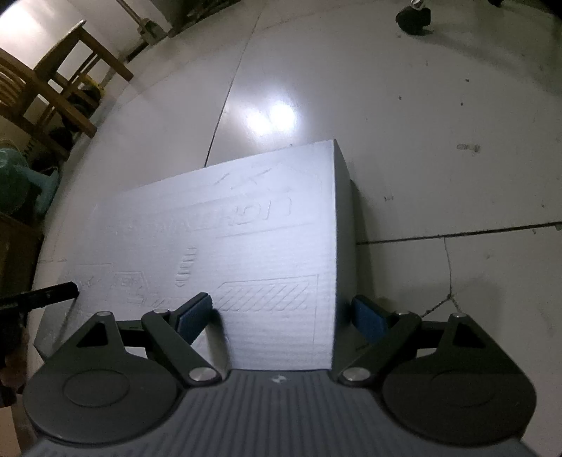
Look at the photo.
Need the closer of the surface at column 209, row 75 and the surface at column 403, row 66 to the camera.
the surface at column 403, row 66

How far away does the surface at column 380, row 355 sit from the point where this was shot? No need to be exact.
6 cm

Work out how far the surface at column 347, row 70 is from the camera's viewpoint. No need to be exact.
30 cm

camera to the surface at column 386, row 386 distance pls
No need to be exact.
5 cm

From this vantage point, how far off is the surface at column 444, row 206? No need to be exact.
19 cm

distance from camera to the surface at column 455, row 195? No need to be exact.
19 cm

